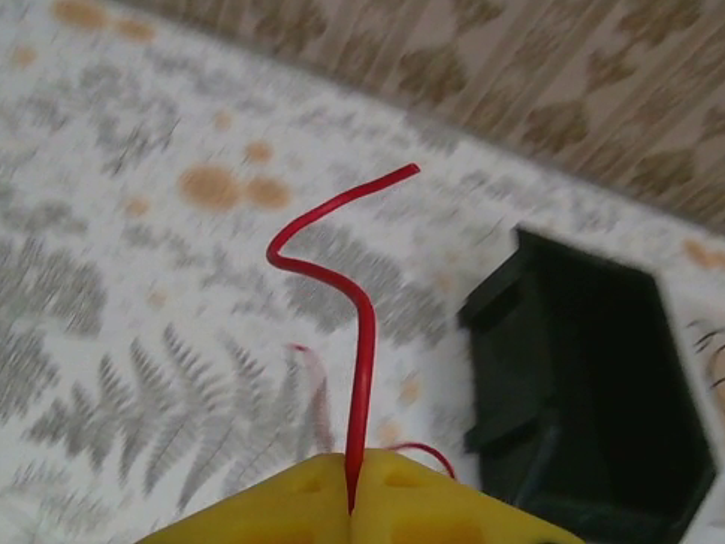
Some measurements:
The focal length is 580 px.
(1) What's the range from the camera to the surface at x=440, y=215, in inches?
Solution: That's 18.7 in.
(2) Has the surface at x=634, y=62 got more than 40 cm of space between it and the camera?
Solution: yes
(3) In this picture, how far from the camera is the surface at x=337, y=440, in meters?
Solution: It's roughly 0.333 m from the lens.
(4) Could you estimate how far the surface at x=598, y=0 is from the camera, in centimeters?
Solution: 48.5 cm from the camera.
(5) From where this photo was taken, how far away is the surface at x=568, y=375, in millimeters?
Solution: It's 432 mm away.
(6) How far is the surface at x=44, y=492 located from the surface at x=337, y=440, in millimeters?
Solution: About 150 mm apart.
